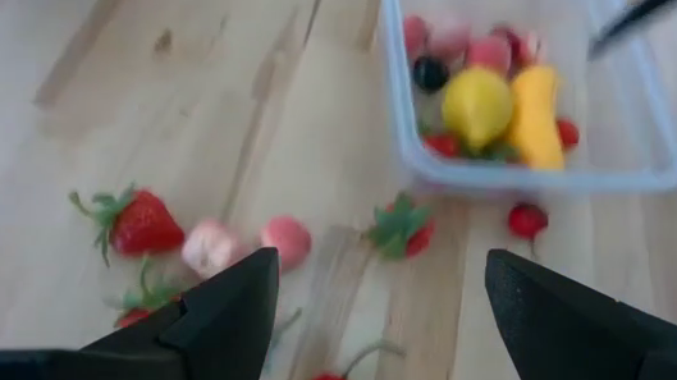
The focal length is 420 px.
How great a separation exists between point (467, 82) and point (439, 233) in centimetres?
9.6

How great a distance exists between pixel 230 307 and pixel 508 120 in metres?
0.239

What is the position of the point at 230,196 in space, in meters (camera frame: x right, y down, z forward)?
(-0.061, 0.004, 0.239)

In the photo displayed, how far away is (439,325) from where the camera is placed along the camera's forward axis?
0.772 ft

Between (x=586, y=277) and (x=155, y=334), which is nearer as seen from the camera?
(x=155, y=334)

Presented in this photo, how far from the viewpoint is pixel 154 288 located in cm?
21.0

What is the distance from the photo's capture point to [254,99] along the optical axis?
10.46 inches

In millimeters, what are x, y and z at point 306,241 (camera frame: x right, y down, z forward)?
(-18, 29, 231)

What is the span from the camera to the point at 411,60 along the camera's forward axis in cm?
28.5

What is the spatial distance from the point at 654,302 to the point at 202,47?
34.7 cm

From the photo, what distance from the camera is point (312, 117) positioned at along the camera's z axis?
0.270m

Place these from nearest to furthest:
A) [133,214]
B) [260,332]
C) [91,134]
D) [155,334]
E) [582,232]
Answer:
[155,334], [260,332], [133,214], [91,134], [582,232]

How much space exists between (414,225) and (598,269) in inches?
5.71

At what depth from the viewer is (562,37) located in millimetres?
355

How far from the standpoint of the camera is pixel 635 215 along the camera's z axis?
29.9 cm

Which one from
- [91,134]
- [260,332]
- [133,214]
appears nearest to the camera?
[260,332]

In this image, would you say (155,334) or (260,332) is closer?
(155,334)

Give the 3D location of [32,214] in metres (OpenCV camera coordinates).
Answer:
(-0.156, 0.012, 0.212)

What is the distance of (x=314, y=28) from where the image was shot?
0.299m

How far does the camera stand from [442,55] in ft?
0.950

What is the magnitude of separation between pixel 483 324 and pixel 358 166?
121mm

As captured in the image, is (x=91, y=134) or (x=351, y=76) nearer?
(x=91, y=134)

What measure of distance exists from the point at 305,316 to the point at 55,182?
0.150 metres
